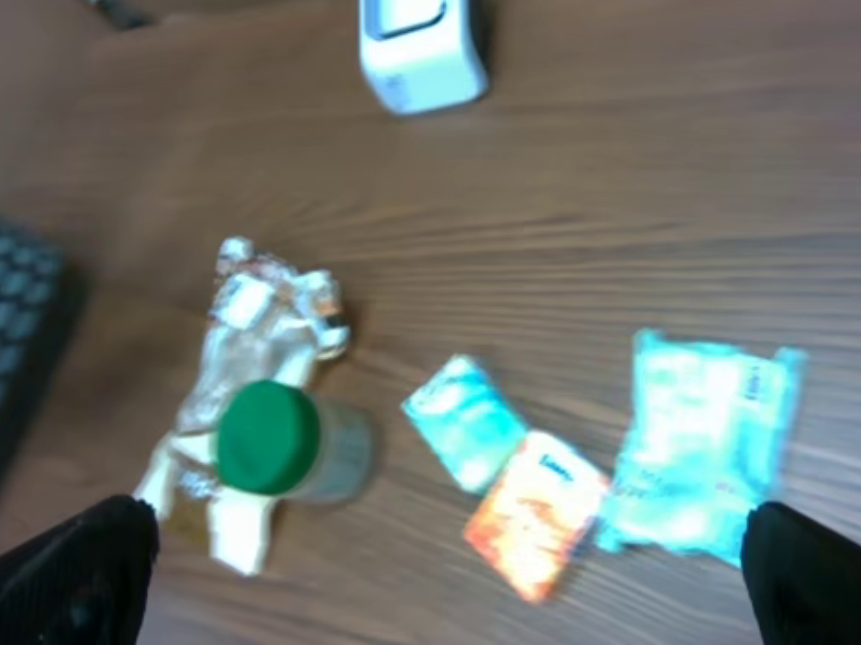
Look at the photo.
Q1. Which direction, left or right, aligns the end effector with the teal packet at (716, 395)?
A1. Right

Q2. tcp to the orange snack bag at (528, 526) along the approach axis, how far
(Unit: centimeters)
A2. 16.7cm

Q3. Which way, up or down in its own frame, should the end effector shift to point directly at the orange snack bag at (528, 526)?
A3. Down

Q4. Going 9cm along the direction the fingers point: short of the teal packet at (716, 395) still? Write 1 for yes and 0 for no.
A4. 1

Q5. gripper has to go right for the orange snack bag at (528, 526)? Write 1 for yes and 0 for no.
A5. 1

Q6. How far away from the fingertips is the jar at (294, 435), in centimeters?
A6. 25.9cm

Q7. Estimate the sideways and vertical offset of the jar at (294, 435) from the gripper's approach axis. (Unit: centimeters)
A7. 9.4cm left, then 13.1cm down

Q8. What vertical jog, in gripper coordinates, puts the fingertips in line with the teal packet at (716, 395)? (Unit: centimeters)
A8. 9.2cm down

